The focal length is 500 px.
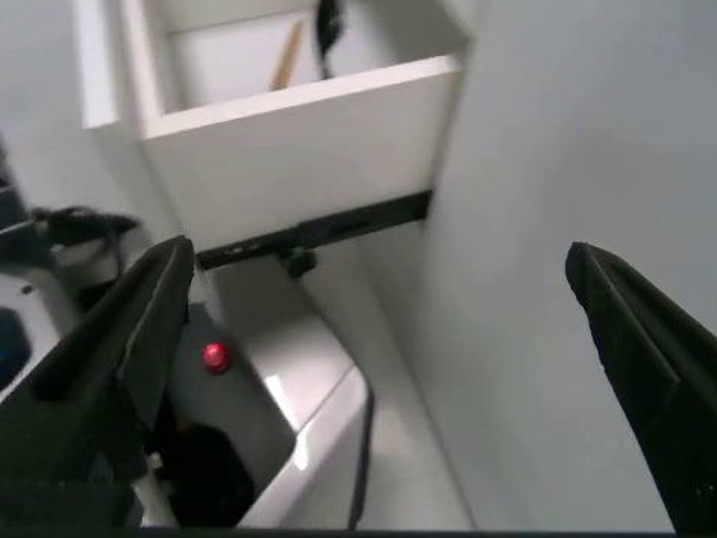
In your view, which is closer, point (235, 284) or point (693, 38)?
point (693, 38)

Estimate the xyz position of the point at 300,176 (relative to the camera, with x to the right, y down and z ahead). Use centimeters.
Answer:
(-4.5, -7.4, 39.0)

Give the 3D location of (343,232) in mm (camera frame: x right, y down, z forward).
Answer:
(-14, -35, 463)

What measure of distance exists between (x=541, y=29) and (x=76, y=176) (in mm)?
945

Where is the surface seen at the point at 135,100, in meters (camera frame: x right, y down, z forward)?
(-0.146, -0.111, 0.319)

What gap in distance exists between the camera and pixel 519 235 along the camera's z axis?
1.018ft

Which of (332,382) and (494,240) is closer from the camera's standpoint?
(494,240)

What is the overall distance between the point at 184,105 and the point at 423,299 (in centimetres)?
32.7

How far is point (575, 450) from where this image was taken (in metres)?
0.313

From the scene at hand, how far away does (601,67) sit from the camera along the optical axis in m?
0.205

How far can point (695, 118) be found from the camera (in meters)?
0.172

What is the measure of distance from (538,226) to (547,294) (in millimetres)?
42

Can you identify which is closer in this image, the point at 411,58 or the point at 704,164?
the point at 704,164

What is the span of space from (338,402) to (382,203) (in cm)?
20.4

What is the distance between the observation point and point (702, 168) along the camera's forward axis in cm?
17.7

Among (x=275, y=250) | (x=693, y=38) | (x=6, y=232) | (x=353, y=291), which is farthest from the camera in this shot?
(x=353, y=291)

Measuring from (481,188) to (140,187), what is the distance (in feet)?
0.741

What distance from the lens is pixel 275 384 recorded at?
1.668ft

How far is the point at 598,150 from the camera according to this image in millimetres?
224

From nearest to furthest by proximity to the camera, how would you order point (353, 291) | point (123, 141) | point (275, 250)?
point (123, 141)
point (275, 250)
point (353, 291)

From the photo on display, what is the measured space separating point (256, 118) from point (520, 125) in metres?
0.166

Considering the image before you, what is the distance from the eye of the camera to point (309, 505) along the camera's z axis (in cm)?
46.4

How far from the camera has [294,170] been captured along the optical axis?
0.383m
